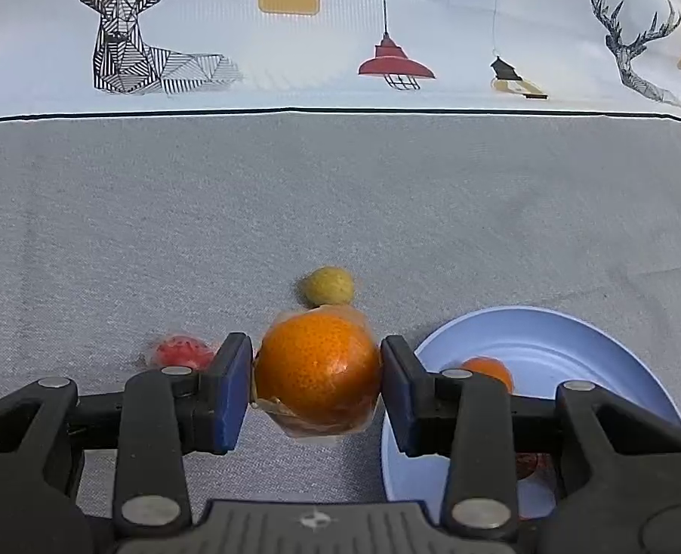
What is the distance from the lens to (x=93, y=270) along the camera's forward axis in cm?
29.9

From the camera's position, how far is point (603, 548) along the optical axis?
5.5 cm

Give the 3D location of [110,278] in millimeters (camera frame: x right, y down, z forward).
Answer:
(-129, 3, 300)

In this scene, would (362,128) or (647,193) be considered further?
(647,193)

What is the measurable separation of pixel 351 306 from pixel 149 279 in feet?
0.392

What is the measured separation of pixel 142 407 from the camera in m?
0.088

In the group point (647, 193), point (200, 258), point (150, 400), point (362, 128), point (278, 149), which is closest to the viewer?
point (150, 400)

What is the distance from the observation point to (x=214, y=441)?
101mm

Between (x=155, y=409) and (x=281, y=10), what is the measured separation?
0.474 m

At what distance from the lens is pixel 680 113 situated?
64.7cm

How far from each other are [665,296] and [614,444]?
0.388 meters

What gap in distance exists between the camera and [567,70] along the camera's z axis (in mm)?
603

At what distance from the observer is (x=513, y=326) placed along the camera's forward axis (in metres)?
0.328

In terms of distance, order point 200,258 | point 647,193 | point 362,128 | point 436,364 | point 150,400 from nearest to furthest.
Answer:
point 150,400
point 436,364
point 200,258
point 362,128
point 647,193

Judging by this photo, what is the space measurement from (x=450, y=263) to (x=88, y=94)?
30.0 cm

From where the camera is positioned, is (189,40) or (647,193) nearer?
(189,40)

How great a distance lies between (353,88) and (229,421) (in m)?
0.425

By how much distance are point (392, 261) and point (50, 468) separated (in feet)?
1.005

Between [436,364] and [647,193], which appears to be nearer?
[436,364]

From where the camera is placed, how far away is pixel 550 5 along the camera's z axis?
57.4 cm

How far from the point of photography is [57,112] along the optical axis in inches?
14.57

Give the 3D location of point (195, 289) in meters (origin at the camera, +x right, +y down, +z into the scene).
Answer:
(-0.083, 0.008, 0.314)

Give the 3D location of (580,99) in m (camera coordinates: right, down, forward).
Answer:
(0.277, -0.196, 0.578)
